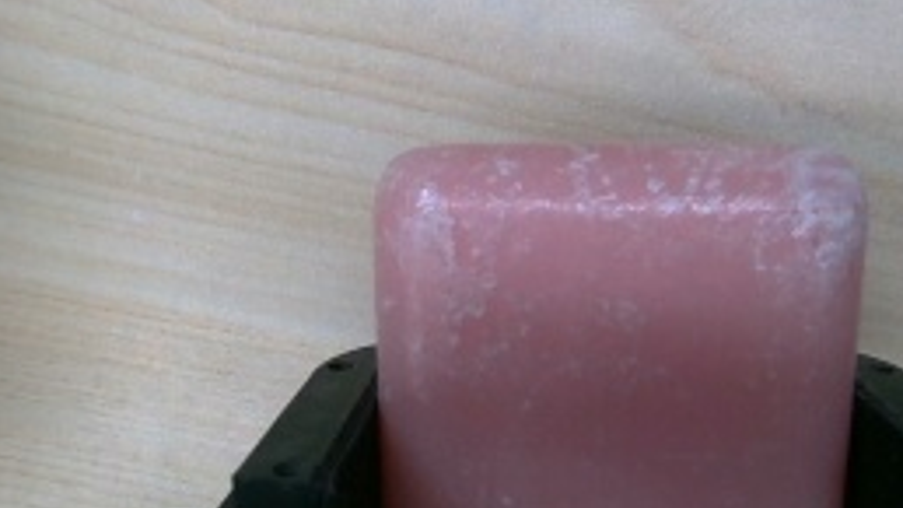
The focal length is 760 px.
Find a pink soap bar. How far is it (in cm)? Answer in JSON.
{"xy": [617, 282], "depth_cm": 6.7}
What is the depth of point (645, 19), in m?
0.117
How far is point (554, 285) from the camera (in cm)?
6.7
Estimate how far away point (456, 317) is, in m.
0.069
